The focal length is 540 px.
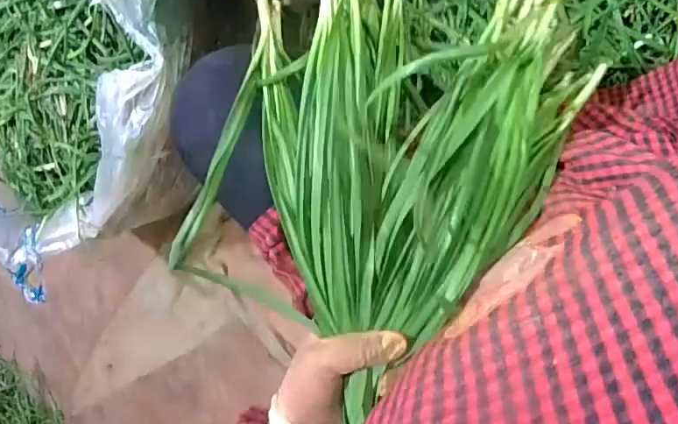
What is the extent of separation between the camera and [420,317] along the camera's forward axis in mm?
352

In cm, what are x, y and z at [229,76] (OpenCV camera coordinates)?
(-8.8, -10.2, 40.8)

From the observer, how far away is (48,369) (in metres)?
1.402

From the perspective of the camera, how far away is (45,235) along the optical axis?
66.1cm

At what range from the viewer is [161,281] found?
1046mm

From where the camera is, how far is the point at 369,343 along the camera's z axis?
34.7 cm

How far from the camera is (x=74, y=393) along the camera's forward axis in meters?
1.362

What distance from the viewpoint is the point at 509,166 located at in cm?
33.4

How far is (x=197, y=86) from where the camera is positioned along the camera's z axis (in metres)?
0.413

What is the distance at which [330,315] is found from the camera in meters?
0.361
